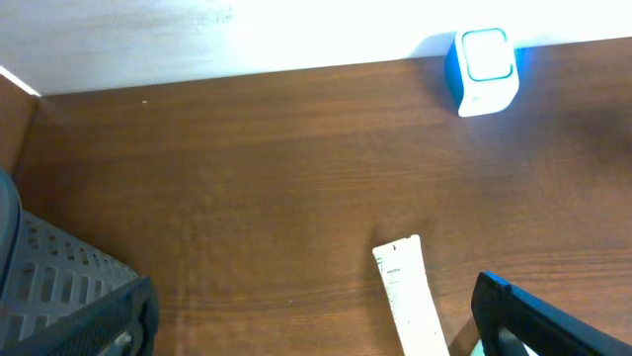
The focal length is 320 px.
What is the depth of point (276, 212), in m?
0.50
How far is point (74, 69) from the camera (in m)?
0.58
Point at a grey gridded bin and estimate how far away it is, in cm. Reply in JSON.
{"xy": [57, 273], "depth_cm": 27.5}
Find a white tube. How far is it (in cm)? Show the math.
Location: (398, 255)
Endpoints: (390, 305), (430, 295)
Apparent size = √((430 - 390)² + (305 - 295)²) = 41 px
Physical size ≈ 5.5 cm
Distance = focal length × physical size / apparent size = 320 × 5.5 / 41 = 42.9 cm
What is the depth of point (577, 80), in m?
0.58
